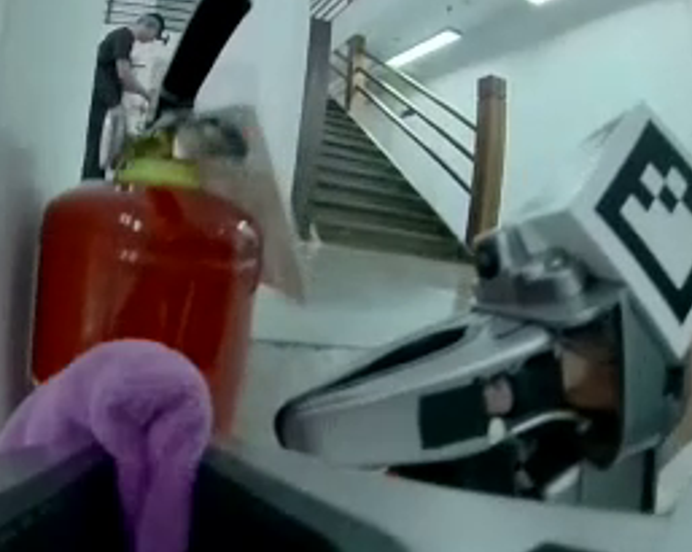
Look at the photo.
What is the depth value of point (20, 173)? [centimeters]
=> 14.6 centimetres
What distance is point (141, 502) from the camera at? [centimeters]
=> 8.9 centimetres
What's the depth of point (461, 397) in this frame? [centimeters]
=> 14.4 centimetres
